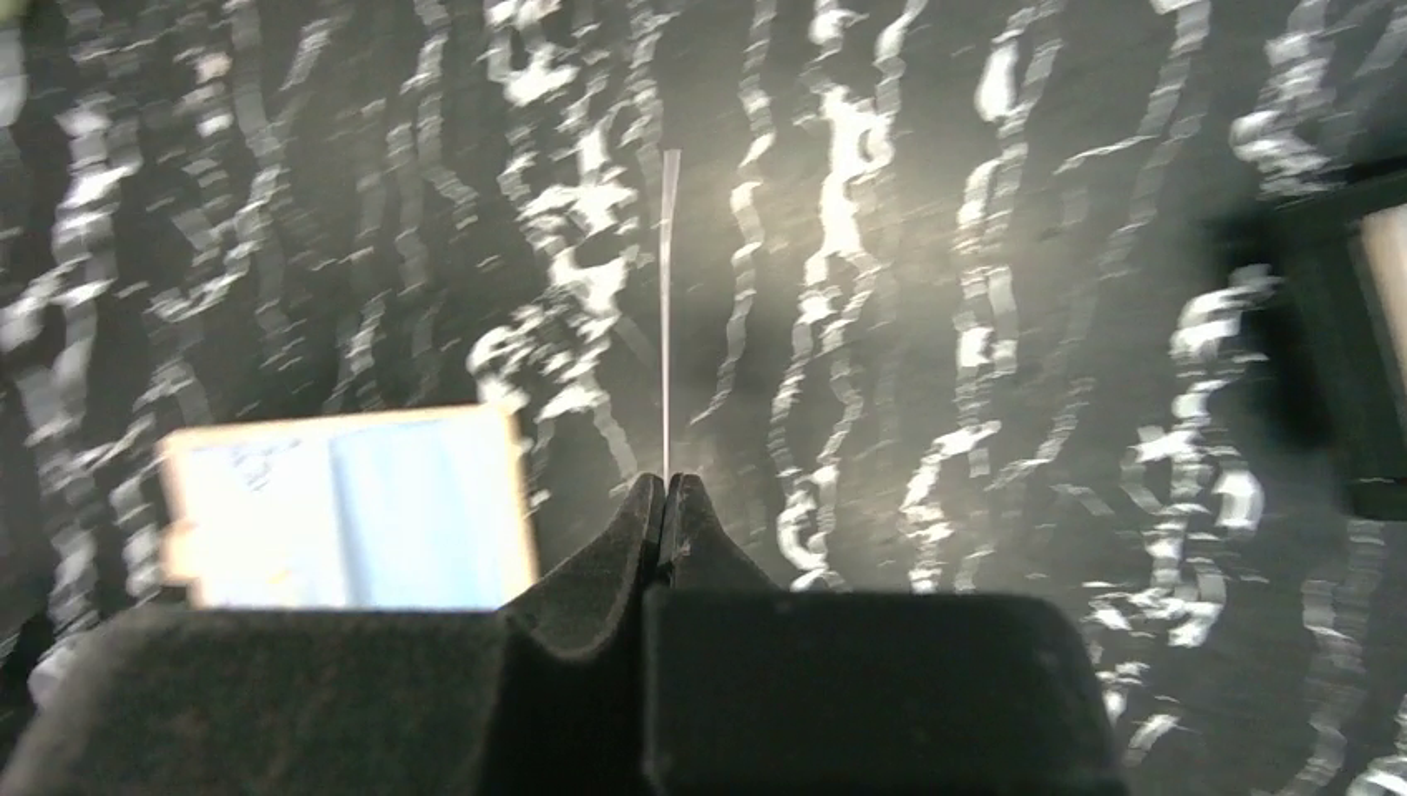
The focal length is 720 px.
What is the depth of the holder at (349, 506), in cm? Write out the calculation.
Real size ≈ 16.4 cm
Edge pixels: (168, 531), (525, 503)
Size in the image = √((525 − 168)² + (531 − 503)²) = 358 px
Depth = focal length × real size ÷ size in the image = 720 × 16.4 ÷ 358 = 33.0 cm
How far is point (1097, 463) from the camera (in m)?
0.295
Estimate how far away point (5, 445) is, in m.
0.327
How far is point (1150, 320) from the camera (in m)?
0.285
